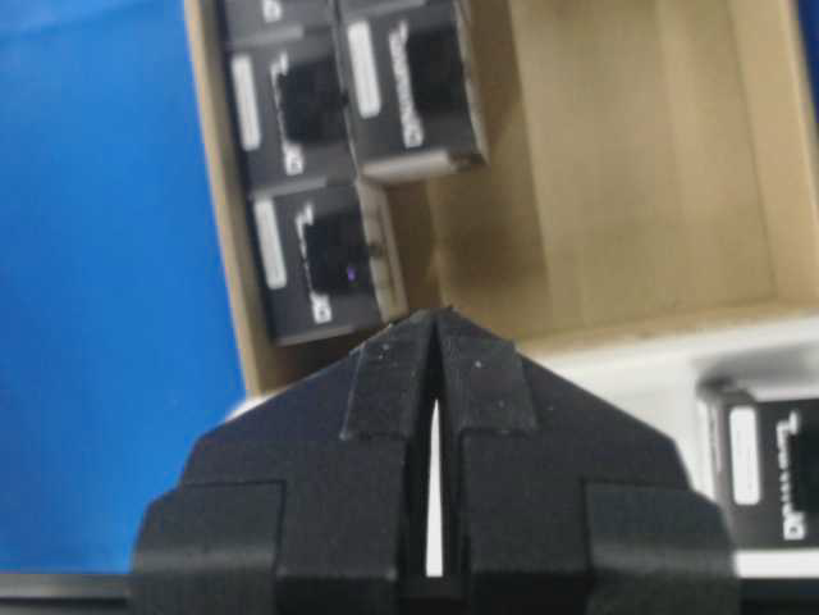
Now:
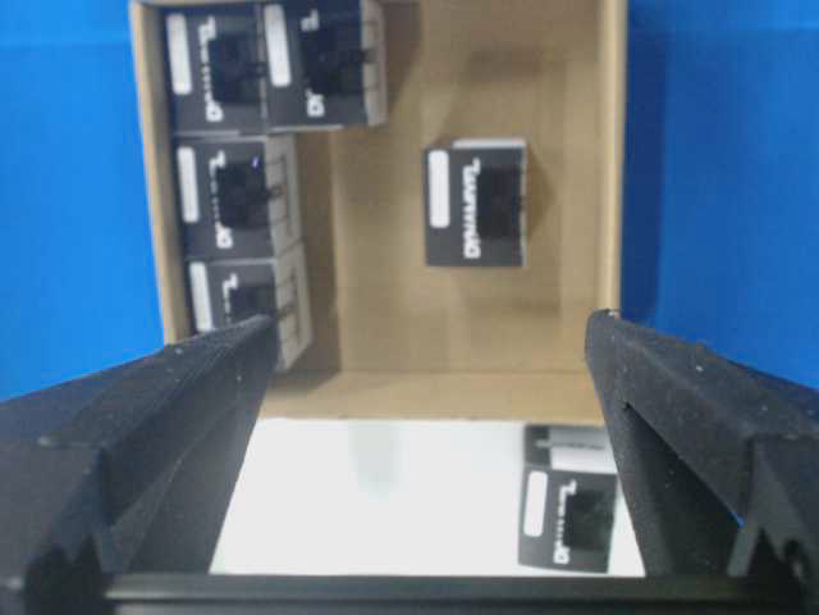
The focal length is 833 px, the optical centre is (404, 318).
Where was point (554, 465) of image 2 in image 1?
[759, 397]
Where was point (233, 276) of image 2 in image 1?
[308, 207]
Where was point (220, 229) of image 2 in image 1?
[288, 153]
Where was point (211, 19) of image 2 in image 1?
out of view
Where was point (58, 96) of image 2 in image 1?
[91, 73]
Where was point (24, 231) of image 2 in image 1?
[57, 237]
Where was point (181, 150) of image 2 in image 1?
[233, 62]
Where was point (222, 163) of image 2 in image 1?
[283, 69]
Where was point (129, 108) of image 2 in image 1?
[171, 71]
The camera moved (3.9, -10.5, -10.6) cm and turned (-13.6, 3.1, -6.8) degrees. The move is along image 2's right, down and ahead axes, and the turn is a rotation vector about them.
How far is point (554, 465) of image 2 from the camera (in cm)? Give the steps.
Match in image 1: (759, 397)
Lens distortion: small
Without the rotation = (759, 397) rotated by (13.6, -3.1, 6.8) degrees = (707, 237)
Disparity in y = 237 - 465 = -228 px
Pixels from centre = 237 - 318 = -81 px
Depth = (focal length * move down - pixels from centre * move ahead) / disparity = (833 * (-10.5) - (-81) * (-10.6)) / (-228) = (-8746.5 - 858.6) / (-228) = -9605.1 / (-228) = 42.1 cm
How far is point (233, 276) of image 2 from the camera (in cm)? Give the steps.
Match in image 1: (308, 207)
Lens distortion: small
Without the rotation = (308, 207) rotated by (13.6, -3.1, 6.8) degrees = (281, -21)
Disparity in y = -21 - 276 = -297 px
Pixels from centre = -21 - 318 = -339 px
Depth = (focal length * move down - pixels from centre * move ahead) / disparity = (833 * (-10.5) - (-339) * (-10.6)) / (-297) = (-8746.5 - 3593.4) / (-297) = -12339.9 / (-297) = 41.5 cm
